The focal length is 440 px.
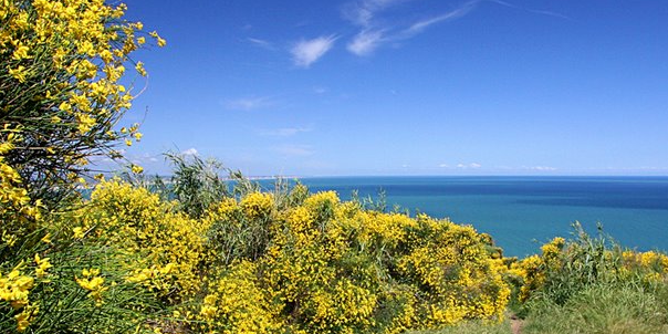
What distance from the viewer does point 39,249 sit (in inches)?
134

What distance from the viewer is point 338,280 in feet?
34.8

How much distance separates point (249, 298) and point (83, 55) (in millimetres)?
6449

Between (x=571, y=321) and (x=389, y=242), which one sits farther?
(x=389, y=242)

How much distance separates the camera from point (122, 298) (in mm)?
3699

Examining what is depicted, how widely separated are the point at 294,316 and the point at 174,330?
127 inches

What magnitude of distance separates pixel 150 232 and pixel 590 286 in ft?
37.1

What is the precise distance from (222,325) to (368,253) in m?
4.67

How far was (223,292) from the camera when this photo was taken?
905 centimetres

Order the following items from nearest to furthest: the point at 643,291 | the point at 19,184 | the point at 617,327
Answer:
the point at 19,184
the point at 617,327
the point at 643,291

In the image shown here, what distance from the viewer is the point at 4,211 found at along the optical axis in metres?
3.10

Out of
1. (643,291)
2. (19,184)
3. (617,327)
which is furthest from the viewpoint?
(643,291)

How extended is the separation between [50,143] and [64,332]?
1497 millimetres

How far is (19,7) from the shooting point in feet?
12.5

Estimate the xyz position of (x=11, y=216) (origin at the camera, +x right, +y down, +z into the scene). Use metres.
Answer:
(-2.10, 0.34, 3.27)

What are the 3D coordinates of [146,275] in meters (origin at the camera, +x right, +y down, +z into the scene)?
(-1.20, 0.73, 3.09)

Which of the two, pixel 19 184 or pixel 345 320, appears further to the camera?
pixel 345 320

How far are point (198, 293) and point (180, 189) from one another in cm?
489

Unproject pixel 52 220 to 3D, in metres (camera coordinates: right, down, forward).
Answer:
(-2.24, 0.45, 3.95)

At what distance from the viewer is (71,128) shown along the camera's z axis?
12.6ft

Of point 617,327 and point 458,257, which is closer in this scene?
point 617,327

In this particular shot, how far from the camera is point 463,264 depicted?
40.9ft

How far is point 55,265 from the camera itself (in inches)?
134
